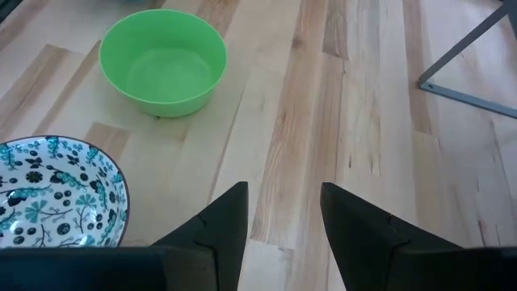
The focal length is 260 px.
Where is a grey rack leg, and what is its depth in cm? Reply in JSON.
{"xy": [449, 93], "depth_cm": 37.2}
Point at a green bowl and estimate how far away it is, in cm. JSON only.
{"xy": [162, 52], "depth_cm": 30.3}
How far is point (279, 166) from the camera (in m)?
0.28
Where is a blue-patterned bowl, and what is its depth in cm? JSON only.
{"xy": [65, 196], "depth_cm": 21.3}
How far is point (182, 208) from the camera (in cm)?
24.0
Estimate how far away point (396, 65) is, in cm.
37.9
